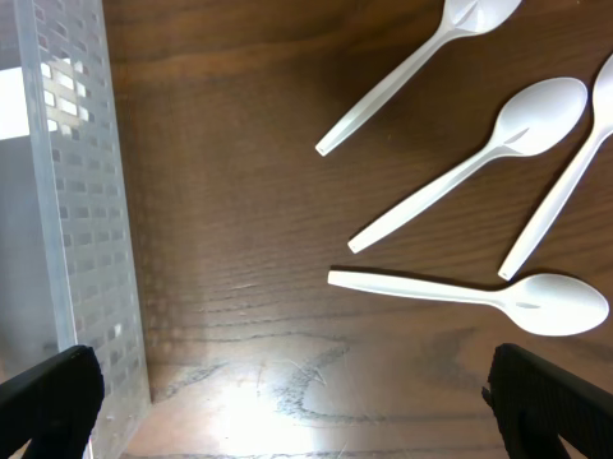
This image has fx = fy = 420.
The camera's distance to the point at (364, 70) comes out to 25.4 cm.
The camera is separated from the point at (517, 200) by 25.4 cm.
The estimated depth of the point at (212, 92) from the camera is 25.8 cm.
